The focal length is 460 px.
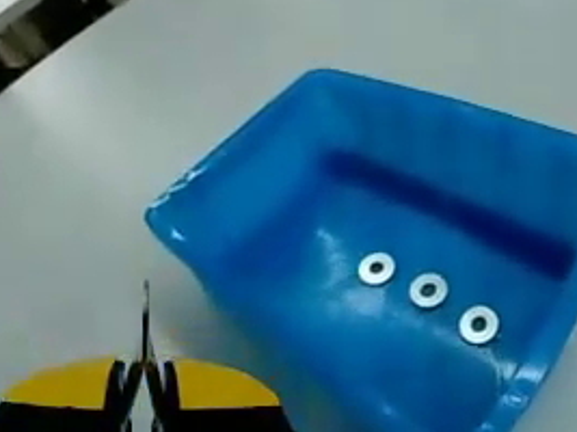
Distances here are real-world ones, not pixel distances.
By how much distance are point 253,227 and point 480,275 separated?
11.6 centimetres

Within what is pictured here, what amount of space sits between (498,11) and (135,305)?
33.4 centimetres

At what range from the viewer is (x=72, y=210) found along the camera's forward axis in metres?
0.312

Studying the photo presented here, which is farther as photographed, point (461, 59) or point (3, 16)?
point (3, 16)

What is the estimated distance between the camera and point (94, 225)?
0.291 metres

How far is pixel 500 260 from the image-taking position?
18.7 centimetres

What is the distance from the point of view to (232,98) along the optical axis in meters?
0.350

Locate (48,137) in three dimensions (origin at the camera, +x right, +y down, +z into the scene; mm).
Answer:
(-245, -78, 416)

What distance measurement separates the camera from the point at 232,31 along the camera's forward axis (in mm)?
442

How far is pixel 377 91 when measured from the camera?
207 millimetres

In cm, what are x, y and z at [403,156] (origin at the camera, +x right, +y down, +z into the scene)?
(5.8, -2.7, 22.2)

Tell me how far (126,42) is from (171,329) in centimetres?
45.1

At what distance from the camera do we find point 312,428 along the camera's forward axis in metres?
0.167

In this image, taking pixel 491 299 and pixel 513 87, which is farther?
pixel 513 87

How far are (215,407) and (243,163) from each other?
0.152m

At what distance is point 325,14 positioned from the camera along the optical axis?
40.1 cm

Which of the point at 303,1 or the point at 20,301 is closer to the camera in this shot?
the point at 20,301
